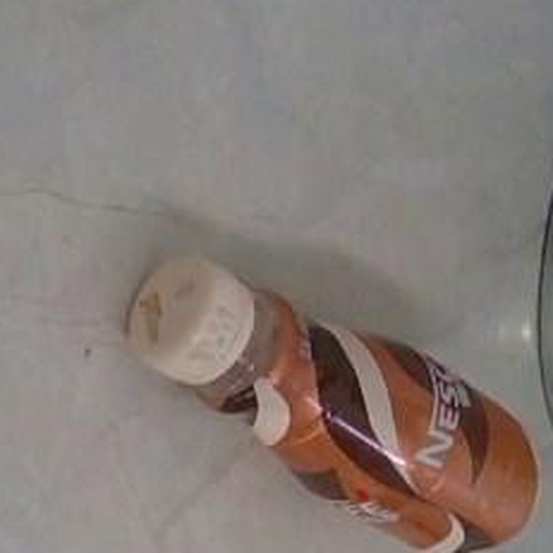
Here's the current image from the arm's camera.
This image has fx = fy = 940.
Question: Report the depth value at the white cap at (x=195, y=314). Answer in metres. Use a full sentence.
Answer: Measured from the camera, the white cap at (x=195, y=314) is 0.246 m away.

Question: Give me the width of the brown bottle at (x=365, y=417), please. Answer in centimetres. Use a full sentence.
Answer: The true width of the brown bottle at (x=365, y=417) is 4.8 cm.

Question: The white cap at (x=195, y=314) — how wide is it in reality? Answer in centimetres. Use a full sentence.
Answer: A gripper closing on the white cap at (x=195, y=314) needs an opening of about 3.4 cm.

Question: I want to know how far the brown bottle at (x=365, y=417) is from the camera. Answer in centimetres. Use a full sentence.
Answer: The camera is separated from the brown bottle at (x=365, y=417) by 27.3 cm.

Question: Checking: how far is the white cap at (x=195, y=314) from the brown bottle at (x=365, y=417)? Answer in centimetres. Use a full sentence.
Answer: The brown bottle at (x=365, y=417) lies at a distance from the white cap at (x=195, y=314) of about 6.3 cm.

